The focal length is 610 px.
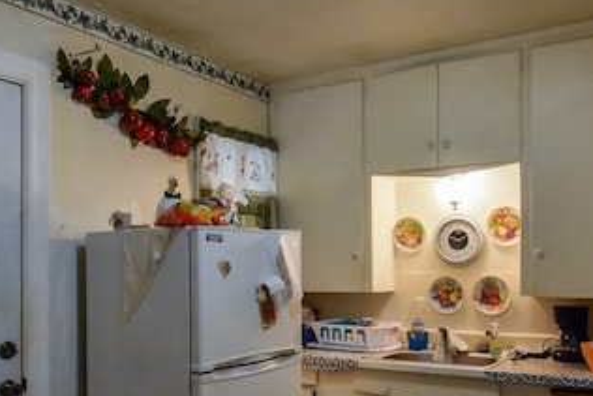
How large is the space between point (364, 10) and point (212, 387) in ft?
5.21

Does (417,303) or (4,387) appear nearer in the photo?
(4,387)

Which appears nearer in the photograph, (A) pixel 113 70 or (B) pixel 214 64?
(A) pixel 113 70

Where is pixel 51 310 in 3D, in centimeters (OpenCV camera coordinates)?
(-92, 43, 224)

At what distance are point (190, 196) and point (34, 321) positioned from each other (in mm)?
1021

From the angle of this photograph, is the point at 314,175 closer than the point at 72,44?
No

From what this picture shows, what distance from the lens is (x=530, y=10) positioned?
2552mm

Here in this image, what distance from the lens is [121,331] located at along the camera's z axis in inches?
85.8

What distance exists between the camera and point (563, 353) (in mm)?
2651

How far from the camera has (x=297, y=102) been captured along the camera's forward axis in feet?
11.2

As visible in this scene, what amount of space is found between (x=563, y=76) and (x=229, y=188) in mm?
1588

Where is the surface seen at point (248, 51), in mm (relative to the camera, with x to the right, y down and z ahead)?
(-230, -688, 2993)

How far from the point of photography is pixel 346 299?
11.4 ft

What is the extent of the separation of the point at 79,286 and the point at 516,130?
2.00m

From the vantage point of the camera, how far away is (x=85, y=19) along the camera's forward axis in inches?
97.4

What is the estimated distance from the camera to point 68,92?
2.39 m

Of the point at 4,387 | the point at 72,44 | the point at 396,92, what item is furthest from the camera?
the point at 396,92

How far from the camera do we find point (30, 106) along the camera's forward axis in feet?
7.30

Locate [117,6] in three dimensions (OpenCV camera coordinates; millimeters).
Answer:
(-709, -745, 2480)

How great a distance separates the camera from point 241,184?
123 inches

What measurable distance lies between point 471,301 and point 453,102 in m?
1.02

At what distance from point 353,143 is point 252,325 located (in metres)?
1.35

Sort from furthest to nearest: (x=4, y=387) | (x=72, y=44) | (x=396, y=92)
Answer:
(x=396, y=92), (x=72, y=44), (x=4, y=387)
